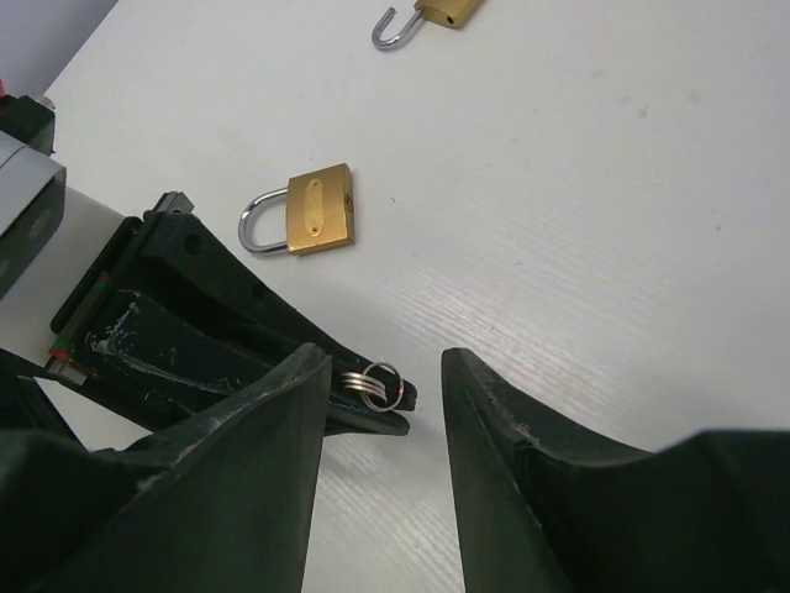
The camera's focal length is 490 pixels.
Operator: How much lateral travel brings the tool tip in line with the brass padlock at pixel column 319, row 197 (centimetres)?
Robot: The arm's lateral step to align the jaws with the brass padlock at pixel column 319, row 197 is 5.4 centimetres left.
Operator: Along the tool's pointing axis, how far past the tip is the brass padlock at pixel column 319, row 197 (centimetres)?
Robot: The fingertips would draw level with the brass padlock at pixel column 319, row 197 after a forward move of 21.1 centimetres.
